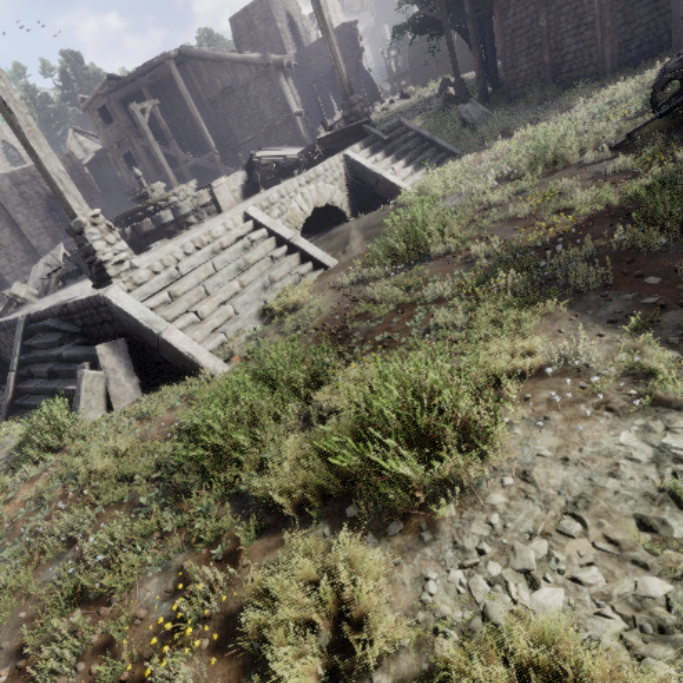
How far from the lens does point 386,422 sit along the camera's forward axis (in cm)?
352

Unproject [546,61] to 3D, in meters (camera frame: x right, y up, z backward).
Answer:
(7.64, 10.43, -18.05)

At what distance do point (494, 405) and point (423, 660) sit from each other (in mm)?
1871

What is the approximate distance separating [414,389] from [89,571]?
322 cm

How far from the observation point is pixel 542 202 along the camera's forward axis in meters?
7.53

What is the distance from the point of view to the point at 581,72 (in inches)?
672

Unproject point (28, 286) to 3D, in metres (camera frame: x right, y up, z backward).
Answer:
(-9.78, 1.67, -13.44)

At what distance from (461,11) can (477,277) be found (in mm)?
30047

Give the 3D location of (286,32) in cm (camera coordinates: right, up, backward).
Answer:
(-486, 2635, -4018)

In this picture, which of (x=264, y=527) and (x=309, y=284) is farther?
(x=309, y=284)

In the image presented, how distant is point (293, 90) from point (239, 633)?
35.7 metres

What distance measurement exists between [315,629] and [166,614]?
1.24 m

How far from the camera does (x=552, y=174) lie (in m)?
8.81

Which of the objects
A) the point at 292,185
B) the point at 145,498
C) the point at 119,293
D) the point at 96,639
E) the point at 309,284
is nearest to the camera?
the point at 96,639

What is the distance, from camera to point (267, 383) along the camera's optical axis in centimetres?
526

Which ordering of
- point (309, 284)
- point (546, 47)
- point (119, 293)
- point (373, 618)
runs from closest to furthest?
point (373, 618)
point (119, 293)
point (309, 284)
point (546, 47)

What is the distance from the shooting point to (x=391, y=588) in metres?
2.58

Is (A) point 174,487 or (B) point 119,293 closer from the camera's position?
(A) point 174,487

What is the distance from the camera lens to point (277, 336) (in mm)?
7170

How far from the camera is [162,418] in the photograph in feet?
19.7

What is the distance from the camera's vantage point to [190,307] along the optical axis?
7.68 metres

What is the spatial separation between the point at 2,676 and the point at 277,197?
31.1 ft

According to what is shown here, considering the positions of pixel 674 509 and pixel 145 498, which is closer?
pixel 674 509
